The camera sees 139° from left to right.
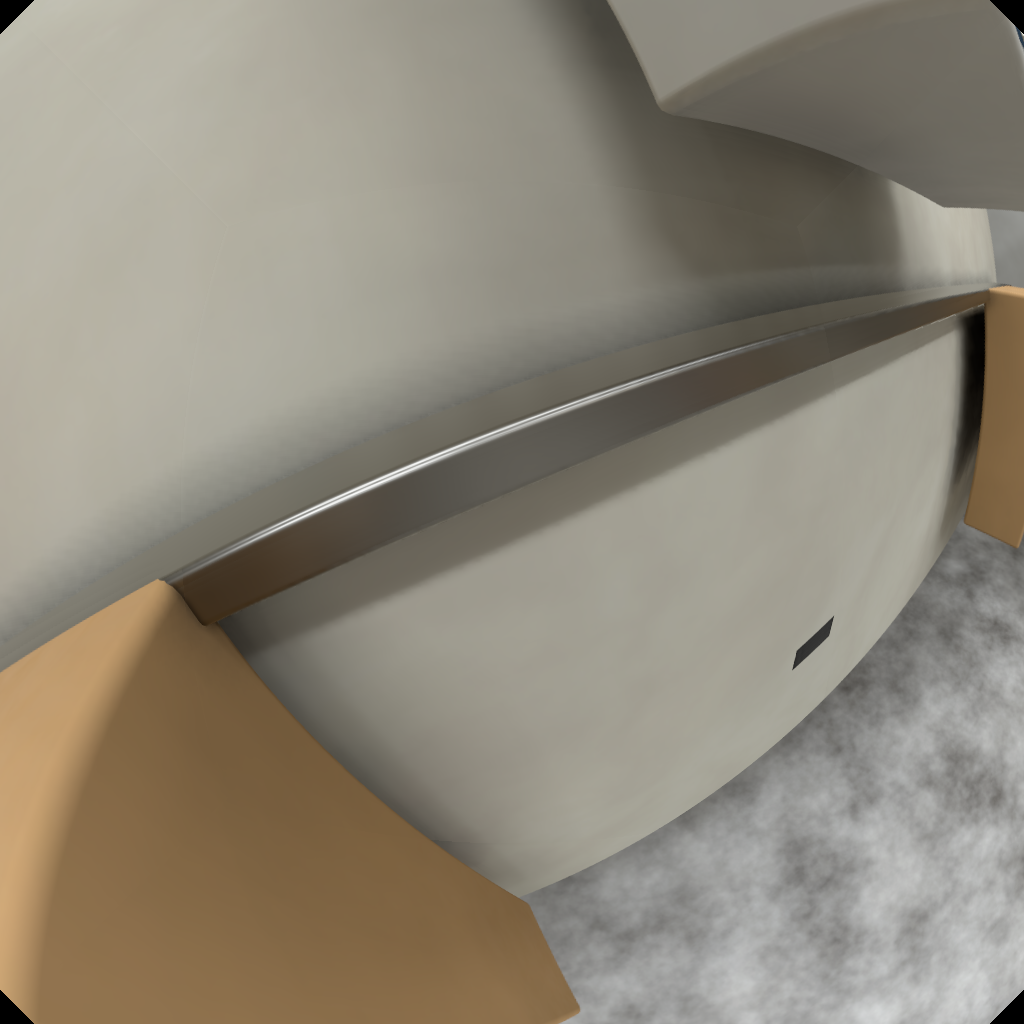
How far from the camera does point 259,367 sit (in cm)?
20.6

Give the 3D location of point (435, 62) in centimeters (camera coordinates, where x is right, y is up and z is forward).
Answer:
(-5.1, 29.8, 16.2)

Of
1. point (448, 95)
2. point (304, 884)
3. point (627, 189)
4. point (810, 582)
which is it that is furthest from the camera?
point (810, 582)

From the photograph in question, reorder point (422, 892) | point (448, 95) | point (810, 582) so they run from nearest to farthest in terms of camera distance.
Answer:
1. point (448, 95)
2. point (422, 892)
3. point (810, 582)

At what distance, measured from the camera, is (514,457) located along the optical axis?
0.172 meters

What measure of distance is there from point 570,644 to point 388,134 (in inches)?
16.24

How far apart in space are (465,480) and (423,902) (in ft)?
0.890

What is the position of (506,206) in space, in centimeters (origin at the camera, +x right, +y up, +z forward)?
(-0.3, 19.4, 21.9)

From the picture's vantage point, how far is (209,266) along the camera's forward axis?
173 mm

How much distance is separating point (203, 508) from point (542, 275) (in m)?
0.265

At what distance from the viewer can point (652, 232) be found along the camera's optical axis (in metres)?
0.254

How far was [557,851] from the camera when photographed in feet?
1.752

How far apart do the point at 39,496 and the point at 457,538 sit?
1.067 ft

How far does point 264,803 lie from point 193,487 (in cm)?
19.0

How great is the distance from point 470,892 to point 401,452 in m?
0.379

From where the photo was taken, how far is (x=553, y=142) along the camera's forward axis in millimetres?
209

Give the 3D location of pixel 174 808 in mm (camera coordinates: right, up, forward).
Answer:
(-105, -92, 78)

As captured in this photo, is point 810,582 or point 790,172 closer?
point 790,172

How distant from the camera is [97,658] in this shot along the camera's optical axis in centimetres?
8.8

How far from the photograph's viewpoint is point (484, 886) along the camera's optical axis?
312mm

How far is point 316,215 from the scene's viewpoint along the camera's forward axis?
0.185m

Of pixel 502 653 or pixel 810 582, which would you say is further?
pixel 810 582

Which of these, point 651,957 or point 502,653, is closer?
point 502,653
